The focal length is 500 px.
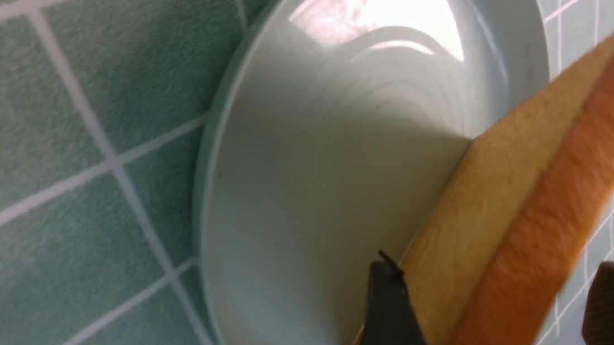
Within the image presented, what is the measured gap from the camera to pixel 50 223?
0.118 meters

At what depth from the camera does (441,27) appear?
0.184m

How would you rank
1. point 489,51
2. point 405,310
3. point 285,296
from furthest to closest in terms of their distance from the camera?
point 489,51 → point 285,296 → point 405,310

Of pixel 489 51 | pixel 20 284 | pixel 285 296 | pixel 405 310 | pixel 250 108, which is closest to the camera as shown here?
pixel 405 310

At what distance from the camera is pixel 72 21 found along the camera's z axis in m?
0.110

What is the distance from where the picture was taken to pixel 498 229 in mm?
126

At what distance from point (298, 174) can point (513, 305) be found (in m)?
0.071

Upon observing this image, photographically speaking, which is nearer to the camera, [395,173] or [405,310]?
[405,310]

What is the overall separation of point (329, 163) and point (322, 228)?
0.023 meters

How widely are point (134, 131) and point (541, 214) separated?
0.327ft

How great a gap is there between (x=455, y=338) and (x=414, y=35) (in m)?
0.105

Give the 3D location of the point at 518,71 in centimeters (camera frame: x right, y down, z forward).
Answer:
(8.9, -4.3, 21.4)

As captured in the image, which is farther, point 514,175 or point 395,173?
point 395,173

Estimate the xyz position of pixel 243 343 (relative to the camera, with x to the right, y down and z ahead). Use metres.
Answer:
(-0.020, 0.053, 0.156)

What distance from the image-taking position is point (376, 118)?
0.175 metres

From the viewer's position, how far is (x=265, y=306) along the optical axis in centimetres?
16.1

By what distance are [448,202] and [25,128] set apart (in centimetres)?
14.3

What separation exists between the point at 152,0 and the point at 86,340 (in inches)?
3.49

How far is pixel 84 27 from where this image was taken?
0.369 ft

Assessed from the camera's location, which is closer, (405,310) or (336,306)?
(405,310)

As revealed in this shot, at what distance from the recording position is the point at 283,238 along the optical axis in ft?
0.523

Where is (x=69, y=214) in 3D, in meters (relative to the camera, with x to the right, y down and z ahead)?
(-0.057, 0.010, 0.121)

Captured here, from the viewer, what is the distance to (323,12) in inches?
5.76
